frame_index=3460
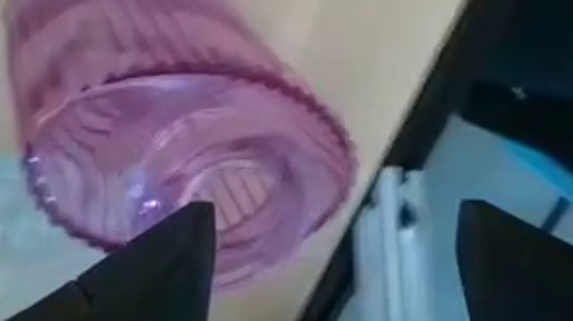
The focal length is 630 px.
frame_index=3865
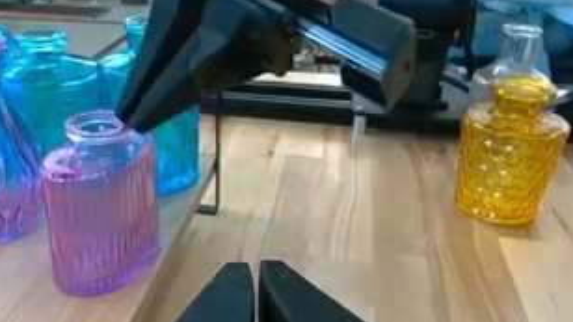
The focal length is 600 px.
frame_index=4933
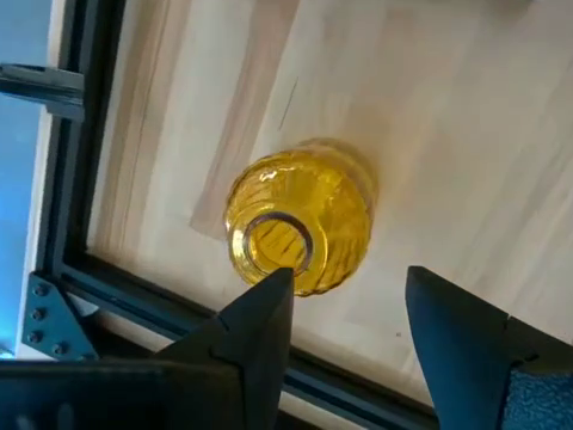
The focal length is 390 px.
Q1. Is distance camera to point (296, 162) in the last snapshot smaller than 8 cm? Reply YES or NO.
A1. NO.

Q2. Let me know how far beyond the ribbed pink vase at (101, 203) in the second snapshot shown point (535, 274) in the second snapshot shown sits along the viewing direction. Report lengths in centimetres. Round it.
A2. 13

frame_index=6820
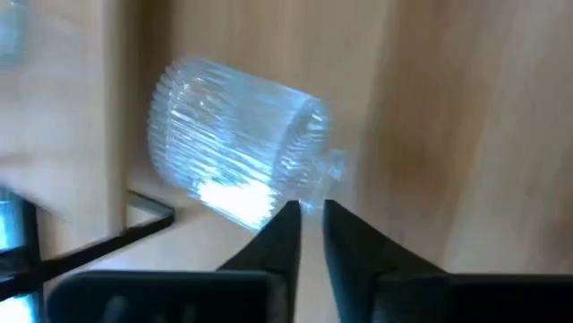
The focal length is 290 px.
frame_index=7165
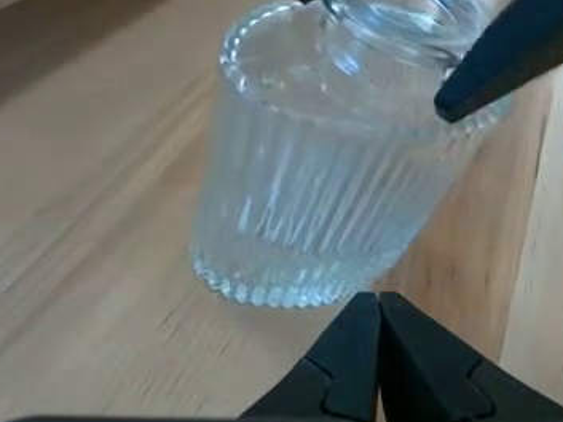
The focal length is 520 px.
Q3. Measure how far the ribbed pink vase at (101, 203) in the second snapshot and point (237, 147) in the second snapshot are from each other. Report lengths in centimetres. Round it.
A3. 30

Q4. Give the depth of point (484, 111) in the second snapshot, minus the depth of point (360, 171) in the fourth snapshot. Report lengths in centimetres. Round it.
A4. 35

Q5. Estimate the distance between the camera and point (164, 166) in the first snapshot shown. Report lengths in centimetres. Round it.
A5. 12

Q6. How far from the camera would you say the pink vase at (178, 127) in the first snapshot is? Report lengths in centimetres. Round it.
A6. 12

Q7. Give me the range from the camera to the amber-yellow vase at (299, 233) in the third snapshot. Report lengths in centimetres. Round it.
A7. 14

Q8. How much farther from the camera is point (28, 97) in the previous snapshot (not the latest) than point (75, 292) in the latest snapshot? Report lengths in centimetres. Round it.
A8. 5

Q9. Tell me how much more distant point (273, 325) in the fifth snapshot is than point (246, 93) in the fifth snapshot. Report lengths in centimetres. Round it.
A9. 4

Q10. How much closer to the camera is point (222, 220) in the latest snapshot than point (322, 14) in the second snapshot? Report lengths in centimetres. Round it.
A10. 14

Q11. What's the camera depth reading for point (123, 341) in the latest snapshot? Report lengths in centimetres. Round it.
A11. 13

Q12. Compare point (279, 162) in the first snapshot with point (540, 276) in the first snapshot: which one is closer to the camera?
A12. point (540, 276) in the first snapshot

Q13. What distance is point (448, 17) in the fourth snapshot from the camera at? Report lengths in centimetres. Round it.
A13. 11

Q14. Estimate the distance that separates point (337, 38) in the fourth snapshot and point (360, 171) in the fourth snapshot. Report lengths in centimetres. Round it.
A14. 6

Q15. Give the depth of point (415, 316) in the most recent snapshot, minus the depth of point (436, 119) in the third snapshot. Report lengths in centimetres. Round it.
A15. -10

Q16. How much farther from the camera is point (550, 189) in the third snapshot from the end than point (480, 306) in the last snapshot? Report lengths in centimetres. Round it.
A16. 3

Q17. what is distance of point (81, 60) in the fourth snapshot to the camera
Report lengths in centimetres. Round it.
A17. 15

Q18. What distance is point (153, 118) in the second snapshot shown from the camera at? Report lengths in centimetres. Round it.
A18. 28

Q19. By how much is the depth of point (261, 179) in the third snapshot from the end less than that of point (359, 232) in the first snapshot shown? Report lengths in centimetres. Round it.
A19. 9

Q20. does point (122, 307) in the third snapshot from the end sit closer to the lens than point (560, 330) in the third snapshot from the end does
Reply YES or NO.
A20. NO.

